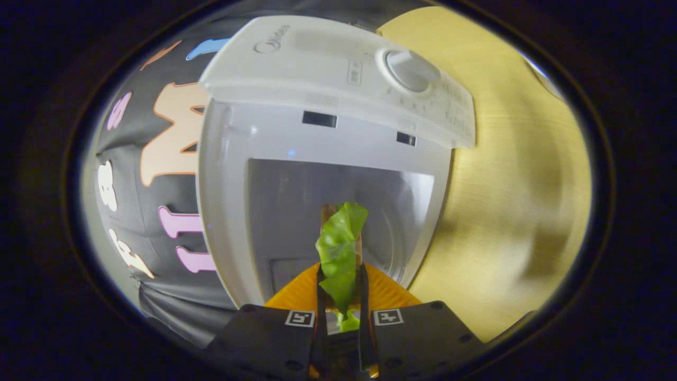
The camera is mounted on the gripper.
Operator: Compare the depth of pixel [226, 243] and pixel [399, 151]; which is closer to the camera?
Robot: Pixel [226, 243]
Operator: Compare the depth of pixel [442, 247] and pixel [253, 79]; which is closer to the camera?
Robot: Pixel [253, 79]
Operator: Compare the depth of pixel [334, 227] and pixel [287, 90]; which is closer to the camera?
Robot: Pixel [287, 90]
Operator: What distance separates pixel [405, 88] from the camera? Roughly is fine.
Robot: 0.08 metres
